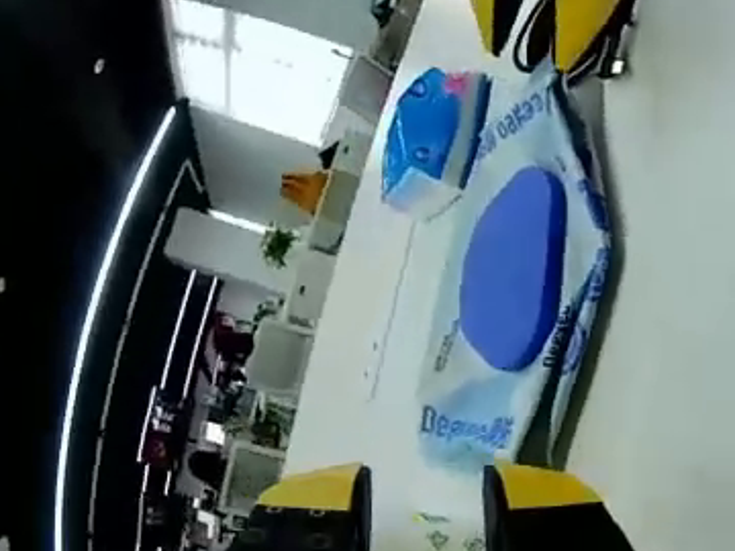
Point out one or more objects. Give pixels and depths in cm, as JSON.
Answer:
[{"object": "wipes pack", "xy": [509, 296], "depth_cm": 21.5}, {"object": "blue packet", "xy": [429, 131], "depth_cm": 36.9}]

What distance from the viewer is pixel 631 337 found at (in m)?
0.144

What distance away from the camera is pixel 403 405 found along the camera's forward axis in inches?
14.15

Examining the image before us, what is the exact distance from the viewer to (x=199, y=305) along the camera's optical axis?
5240mm

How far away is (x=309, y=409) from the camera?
2.831 feet

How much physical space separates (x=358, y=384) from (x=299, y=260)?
119.18 inches

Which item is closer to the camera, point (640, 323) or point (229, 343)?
point (640, 323)

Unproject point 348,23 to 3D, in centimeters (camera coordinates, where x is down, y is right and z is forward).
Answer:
(-187.5, -21.0, 286.0)

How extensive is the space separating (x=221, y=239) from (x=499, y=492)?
5.670 metres

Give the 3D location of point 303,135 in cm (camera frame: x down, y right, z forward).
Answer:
(-157.1, -76.6, 473.0)

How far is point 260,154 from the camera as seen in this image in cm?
518.5

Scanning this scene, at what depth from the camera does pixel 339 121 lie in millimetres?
3991

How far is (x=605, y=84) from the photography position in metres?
0.198

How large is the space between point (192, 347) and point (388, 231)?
16.340 ft

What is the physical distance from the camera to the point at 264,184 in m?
5.816

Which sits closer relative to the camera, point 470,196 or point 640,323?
point 640,323

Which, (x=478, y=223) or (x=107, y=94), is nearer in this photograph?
(x=478, y=223)

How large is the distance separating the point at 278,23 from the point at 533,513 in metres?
3.672
